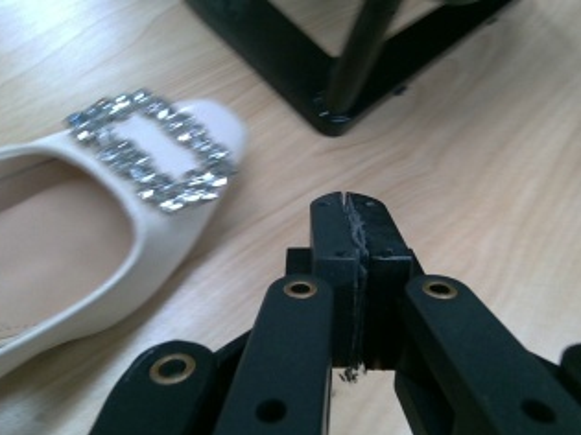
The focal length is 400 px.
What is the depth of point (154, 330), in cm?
15.8
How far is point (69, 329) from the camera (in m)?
0.125
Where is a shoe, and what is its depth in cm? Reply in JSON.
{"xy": [61, 218], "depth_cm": 16.7}
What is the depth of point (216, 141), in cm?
16.2
